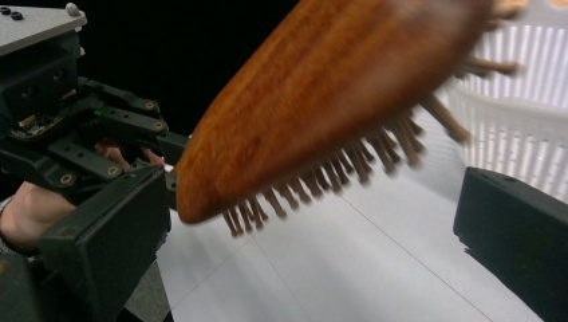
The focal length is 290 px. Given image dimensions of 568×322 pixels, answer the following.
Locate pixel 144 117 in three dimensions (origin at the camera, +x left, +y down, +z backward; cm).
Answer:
(8.9, -2.7, -18.5)

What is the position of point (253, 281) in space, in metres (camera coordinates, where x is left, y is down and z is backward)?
(0.027, 0.112, -0.269)

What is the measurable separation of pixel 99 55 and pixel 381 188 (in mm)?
1022

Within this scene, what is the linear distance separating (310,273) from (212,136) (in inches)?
7.79

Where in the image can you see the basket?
(516, 101)

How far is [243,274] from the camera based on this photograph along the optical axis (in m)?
0.28

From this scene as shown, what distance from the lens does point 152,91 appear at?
1.08 m

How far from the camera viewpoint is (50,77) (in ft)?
0.56

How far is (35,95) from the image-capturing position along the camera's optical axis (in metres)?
0.17

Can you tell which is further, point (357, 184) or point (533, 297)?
point (357, 184)

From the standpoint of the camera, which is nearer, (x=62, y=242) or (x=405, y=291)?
(x=62, y=242)

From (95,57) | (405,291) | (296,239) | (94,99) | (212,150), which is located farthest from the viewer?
(95,57)

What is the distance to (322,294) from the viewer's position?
9.26 inches

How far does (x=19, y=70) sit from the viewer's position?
0.16m

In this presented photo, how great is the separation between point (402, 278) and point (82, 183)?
0.716 ft

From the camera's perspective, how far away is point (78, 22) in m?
0.16

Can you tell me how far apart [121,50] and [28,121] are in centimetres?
95.2

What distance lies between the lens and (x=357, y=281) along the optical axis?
0.23 metres
